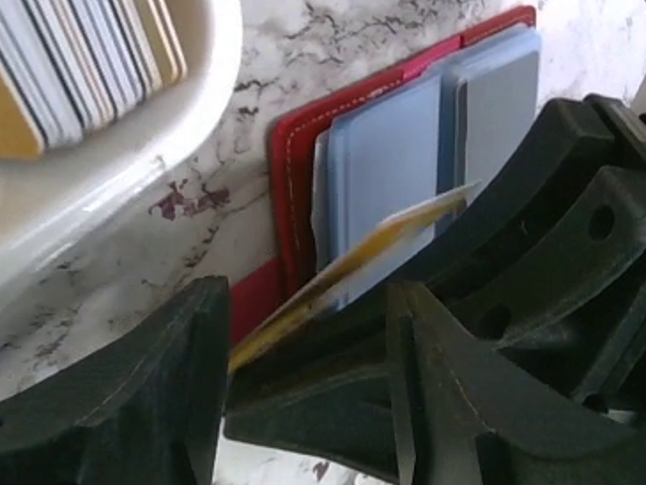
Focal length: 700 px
The camera sees the spot at pixel (x=69, y=328) at a depth of 0.15 metres.
The camera sees the spot at pixel (x=574, y=266) at a depth of 0.15 metres.
The camera sees the spot at pixel (x=491, y=128) at a depth of 0.26 metres.
The camera sees the spot at pixel (x=216, y=291) at a depth of 0.14 metres.
The camera sees the spot at pixel (x=328, y=324) at a depth of 0.19 metres.
The camera sees the spot at pixel (x=82, y=340) at a depth of 0.16 metres.
